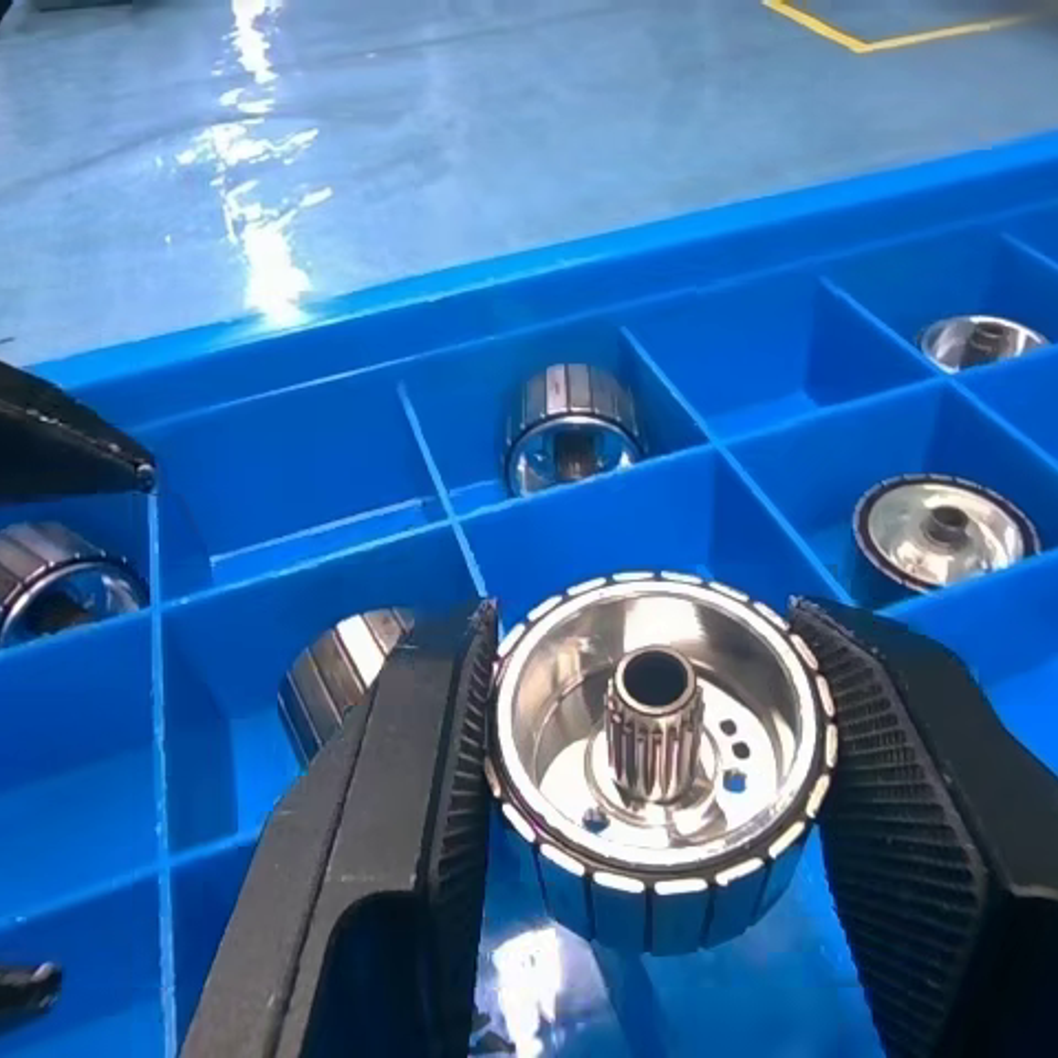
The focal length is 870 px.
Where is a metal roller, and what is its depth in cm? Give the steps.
Pixel: (662, 761)
Edges: (643, 950), (680, 575)
Apparent size = √((680 - 643)² + (950 - 575)²) = 377 px
Physical size ≈ 3.8 cm
Distance = focal length × physical size / apparent size = 870 × 3.8 / 377 = 8.8 cm
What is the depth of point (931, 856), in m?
0.066
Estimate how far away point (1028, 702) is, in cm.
17.0
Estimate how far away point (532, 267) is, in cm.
18.6
